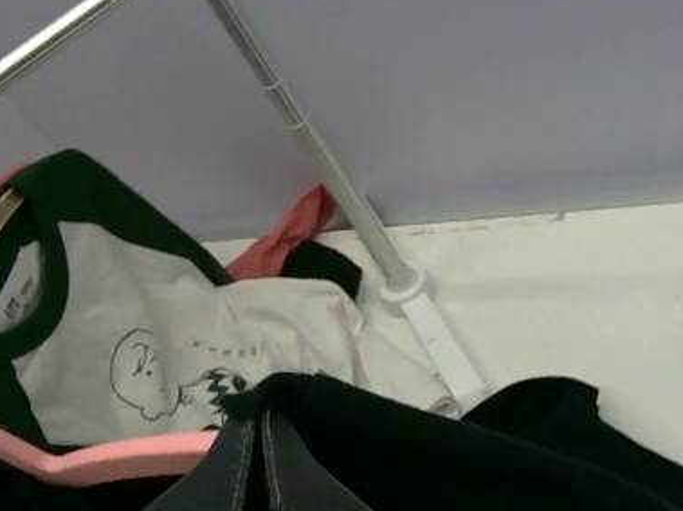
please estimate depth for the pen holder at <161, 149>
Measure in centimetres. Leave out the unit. Not visible.
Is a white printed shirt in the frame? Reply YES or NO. YES.
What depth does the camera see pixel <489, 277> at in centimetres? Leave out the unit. 75.9
